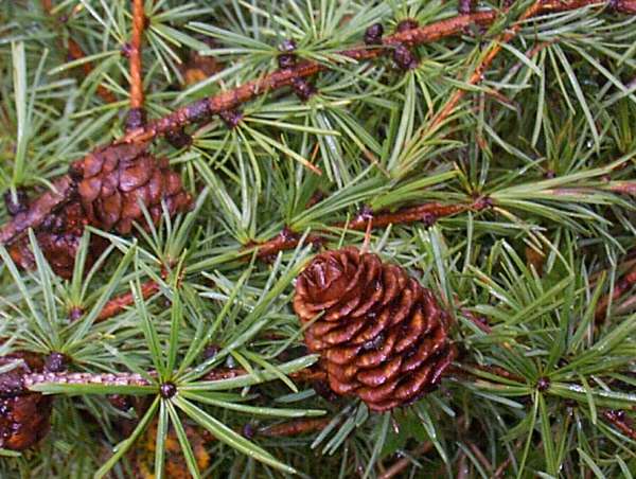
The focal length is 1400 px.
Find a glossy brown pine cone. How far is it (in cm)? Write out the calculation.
Position in the image: (372, 327)
Edges: (313, 262), (427, 389)
Size in pixels = sqrt((427 - 313)^2 + (389 - 262)^2) = 171 px
Physical size ≈ 2.7 cm
Depth = focal length * physical size / size in pixels = 1400 * 2.7 / 171 = 22.1 cm
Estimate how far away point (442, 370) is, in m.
0.223
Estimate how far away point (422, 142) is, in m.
0.249
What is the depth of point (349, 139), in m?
0.260
